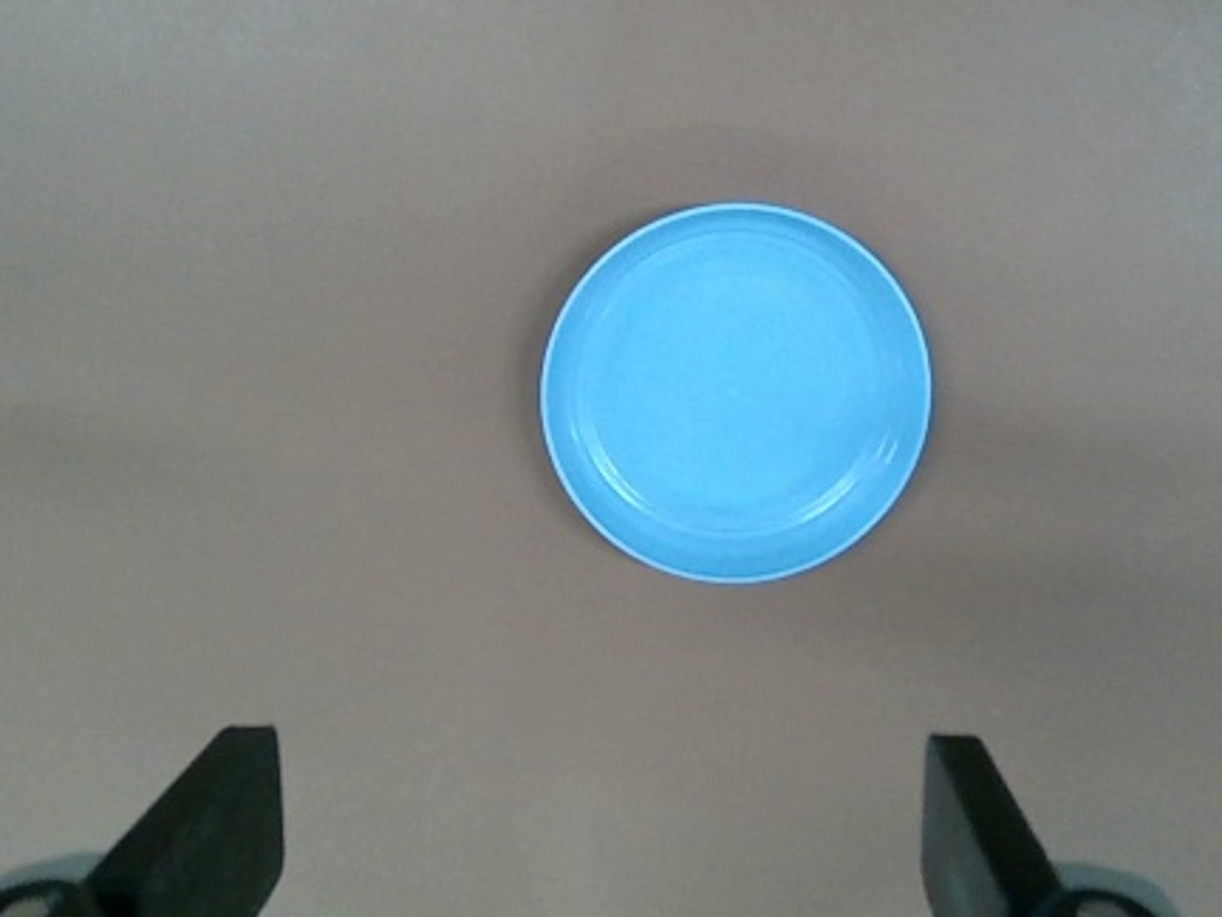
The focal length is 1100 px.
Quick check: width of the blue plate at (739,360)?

19.6 cm

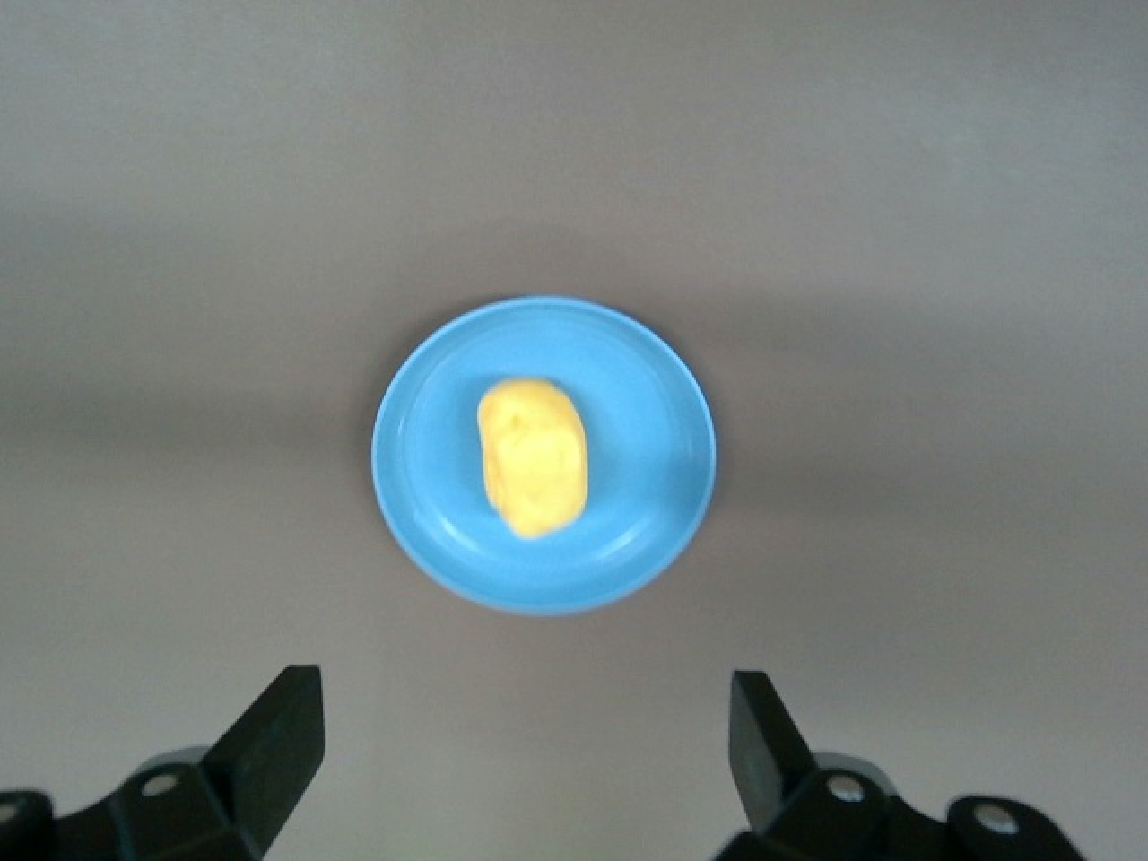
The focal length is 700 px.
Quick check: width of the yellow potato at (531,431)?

5.6 cm

